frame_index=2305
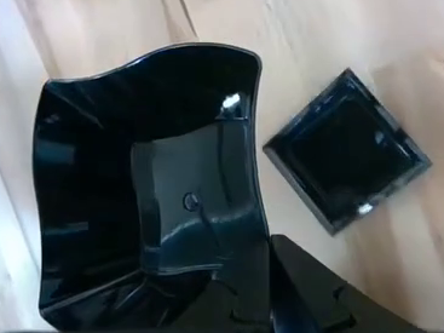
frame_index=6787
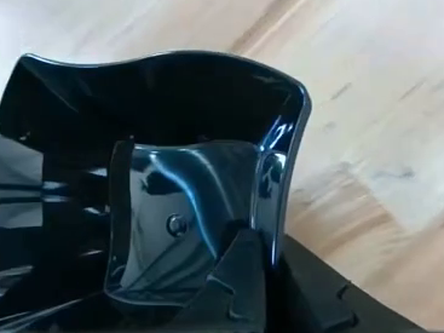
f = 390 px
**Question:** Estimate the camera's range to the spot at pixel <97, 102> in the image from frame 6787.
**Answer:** The z-distance from the camera to the spot at pixel <97, 102> in the image from frame 6787 is 127 millimetres.

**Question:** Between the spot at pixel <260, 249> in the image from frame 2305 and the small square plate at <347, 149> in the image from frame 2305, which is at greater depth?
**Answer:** Of the spot at pixel <260, 249> in the image from frame 2305 and the small square plate at <347, 149> in the image from frame 2305, the one sitting further away is the small square plate at <347, 149> in the image from frame 2305.

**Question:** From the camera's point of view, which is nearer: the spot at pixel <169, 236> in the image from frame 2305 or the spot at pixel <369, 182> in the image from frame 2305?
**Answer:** Comparing the spot at pixel <169, 236> in the image from frame 2305 and the spot at pixel <369, 182> in the image from frame 2305, the smaller distance from the camera belongs to the spot at pixel <169, 236> in the image from frame 2305.

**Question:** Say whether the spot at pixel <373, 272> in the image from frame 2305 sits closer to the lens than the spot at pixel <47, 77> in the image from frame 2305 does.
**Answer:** Yes

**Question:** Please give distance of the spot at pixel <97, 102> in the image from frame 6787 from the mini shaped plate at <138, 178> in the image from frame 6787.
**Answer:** The straight-line distance between the spot at pixel <97, 102> in the image from frame 6787 and the mini shaped plate at <138, 178> in the image from frame 6787 is 29 millimetres.

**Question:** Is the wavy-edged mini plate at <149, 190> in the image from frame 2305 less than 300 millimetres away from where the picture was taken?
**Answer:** Yes

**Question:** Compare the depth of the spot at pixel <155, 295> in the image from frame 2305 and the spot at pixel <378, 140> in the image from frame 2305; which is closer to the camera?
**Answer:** Of the spot at pixel <155, 295> in the image from frame 2305 and the spot at pixel <378, 140> in the image from frame 2305, the one in front from the camera's view is the spot at pixel <155, 295> in the image from frame 2305.

